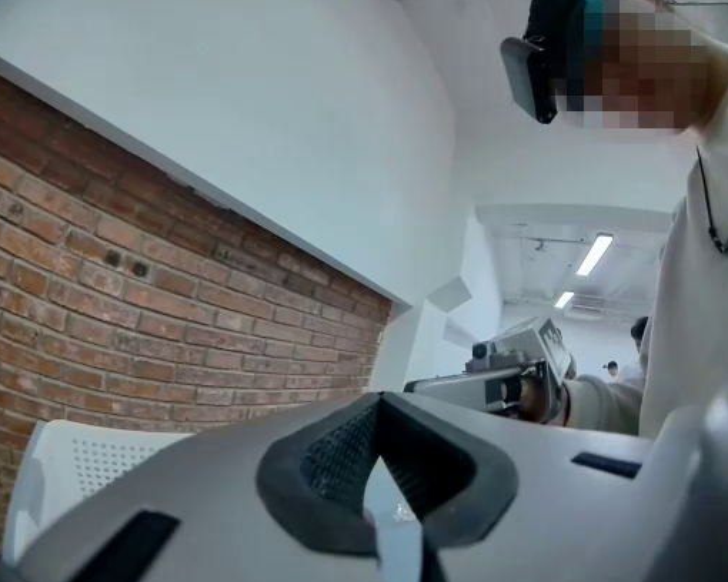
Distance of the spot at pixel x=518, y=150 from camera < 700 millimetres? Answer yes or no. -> No.
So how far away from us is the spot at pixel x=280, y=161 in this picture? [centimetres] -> The spot at pixel x=280, y=161 sits about 47.2 centimetres away.
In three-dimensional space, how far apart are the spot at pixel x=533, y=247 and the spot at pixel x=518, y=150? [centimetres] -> The distance is about 240.6 centimetres.
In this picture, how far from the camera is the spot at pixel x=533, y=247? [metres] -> 2.780 metres, roughly.
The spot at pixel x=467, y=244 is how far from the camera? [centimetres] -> The depth is 106.1 centimetres.
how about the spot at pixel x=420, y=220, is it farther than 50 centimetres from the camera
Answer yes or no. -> Yes.
